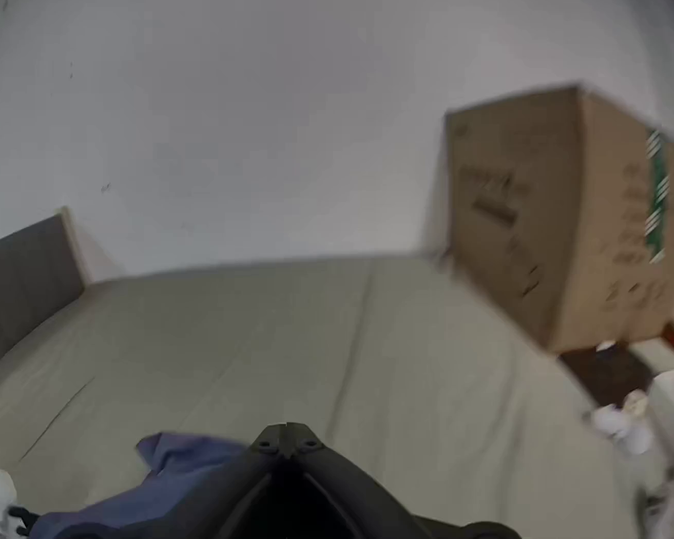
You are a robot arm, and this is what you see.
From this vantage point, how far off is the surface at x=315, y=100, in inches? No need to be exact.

around 33 in

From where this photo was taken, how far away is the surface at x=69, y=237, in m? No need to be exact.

around 0.88 m

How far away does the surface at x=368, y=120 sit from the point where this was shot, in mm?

around 869 mm

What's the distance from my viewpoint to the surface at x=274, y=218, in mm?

around 970 mm

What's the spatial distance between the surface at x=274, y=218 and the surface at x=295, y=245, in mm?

around 118 mm

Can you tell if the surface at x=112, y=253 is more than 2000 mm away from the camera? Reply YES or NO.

NO

